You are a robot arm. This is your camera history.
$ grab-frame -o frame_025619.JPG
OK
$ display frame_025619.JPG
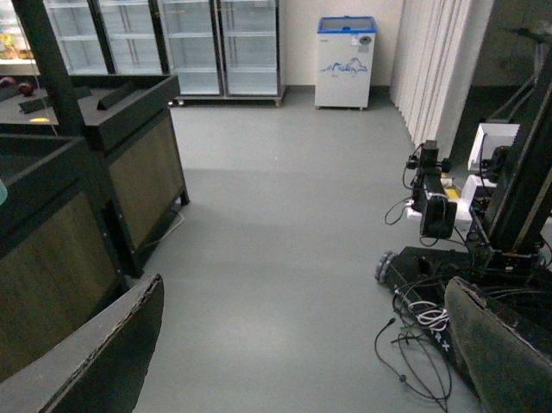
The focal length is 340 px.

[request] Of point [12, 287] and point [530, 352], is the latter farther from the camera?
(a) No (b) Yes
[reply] (a) No
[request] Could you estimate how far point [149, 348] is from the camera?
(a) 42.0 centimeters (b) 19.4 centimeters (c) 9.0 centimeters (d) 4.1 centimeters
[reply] (c) 9.0 centimeters
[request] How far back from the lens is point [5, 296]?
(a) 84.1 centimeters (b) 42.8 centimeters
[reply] (a) 84.1 centimeters
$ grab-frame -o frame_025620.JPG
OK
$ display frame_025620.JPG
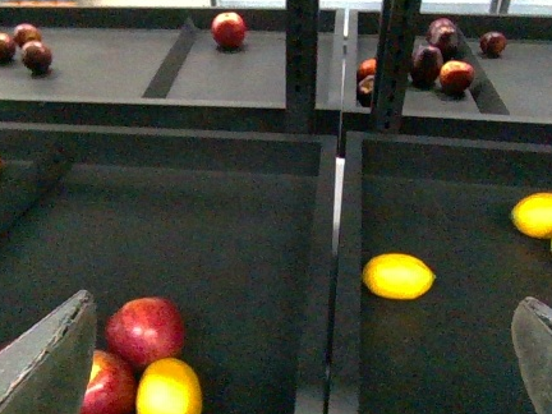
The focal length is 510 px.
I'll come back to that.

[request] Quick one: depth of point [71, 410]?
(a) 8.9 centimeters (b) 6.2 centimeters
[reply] (a) 8.9 centimeters
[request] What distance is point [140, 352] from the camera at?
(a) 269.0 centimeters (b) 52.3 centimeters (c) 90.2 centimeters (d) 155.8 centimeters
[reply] (b) 52.3 centimeters
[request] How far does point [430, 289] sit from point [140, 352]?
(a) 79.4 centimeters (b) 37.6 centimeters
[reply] (b) 37.6 centimeters
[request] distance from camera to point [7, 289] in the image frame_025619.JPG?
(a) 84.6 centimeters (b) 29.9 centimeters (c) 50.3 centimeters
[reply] (a) 84.6 centimeters
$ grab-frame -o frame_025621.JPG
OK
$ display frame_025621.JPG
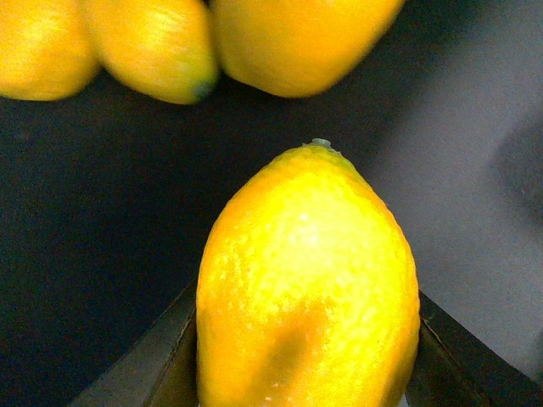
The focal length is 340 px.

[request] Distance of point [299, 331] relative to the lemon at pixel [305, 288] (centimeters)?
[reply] 0.8 centimeters.
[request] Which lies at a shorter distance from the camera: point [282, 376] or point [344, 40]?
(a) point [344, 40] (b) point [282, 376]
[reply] (b) point [282, 376]
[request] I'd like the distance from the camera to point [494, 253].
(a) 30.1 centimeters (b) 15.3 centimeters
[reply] (b) 15.3 centimeters
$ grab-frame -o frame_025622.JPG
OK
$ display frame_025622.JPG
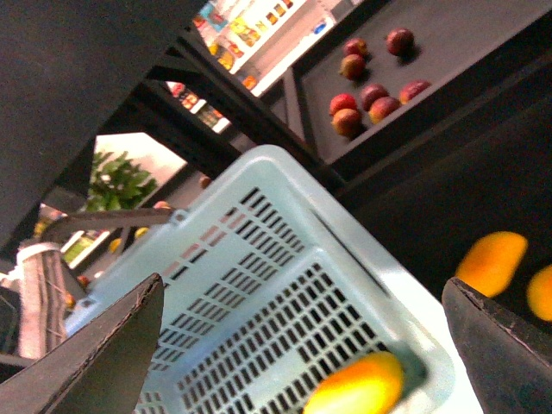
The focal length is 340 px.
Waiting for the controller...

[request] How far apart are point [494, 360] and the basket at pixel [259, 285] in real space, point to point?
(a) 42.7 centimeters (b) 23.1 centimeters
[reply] (a) 42.7 centimeters
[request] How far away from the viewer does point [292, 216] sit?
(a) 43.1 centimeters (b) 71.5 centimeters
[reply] (a) 43.1 centimeters
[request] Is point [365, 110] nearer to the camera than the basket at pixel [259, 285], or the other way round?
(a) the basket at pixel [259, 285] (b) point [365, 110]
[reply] (a) the basket at pixel [259, 285]
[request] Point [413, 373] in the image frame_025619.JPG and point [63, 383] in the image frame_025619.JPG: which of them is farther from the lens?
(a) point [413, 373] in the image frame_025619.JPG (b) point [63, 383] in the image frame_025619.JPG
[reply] (a) point [413, 373] in the image frame_025619.JPG
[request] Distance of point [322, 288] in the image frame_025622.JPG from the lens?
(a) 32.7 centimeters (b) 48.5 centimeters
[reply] (b) 48.5 centimeters
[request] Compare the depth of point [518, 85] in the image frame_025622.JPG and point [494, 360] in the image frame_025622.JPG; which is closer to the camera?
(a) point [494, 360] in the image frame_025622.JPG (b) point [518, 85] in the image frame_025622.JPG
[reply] (a) point [494, 360] in the image frame_025622.JPG
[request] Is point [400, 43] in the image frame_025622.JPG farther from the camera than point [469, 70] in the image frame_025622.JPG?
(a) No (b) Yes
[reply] (b) Yes
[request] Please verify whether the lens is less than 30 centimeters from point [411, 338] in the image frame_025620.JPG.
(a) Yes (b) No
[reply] (b) No
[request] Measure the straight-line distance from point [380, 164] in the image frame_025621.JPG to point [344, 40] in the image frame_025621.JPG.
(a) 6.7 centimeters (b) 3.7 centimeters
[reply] (a) 6.7 centimeters
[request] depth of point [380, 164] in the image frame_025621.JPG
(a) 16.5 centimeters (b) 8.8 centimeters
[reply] (a) 16.5 centimeters
